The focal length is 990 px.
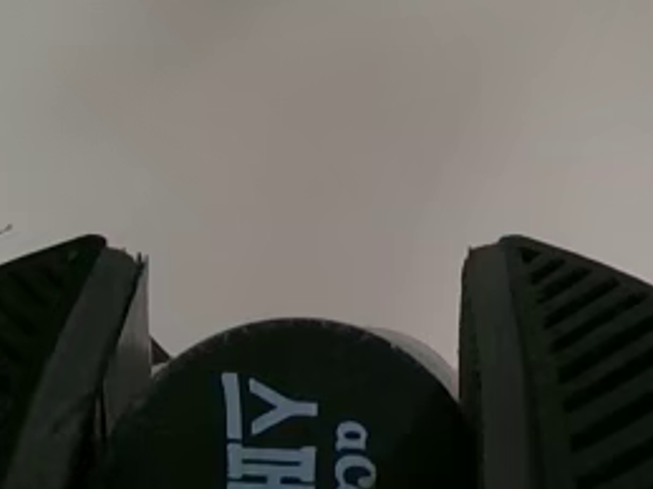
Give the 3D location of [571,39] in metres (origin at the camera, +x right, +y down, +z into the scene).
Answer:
(0.100, -0.084, 0.393)

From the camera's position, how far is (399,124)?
1.226ft

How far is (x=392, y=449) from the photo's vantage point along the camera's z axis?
0.329ft

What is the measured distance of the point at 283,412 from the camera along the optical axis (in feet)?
0.33

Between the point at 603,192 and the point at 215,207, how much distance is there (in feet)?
0.47

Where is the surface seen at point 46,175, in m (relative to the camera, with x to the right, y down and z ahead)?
(-0.101, -0.026, 0.361)

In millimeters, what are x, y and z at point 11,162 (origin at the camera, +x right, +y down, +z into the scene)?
(-114, -30, 362)

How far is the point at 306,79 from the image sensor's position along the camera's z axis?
381 mm

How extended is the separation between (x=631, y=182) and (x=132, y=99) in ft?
0.63

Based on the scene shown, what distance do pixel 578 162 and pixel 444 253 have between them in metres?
0.07

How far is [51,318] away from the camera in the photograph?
0.353ft

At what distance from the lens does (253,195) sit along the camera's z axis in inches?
14.18

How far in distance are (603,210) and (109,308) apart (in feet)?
0.93

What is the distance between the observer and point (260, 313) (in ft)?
1.12

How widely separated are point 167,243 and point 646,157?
183mm

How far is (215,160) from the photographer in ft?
1.20

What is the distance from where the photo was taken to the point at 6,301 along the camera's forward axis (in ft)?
0.36
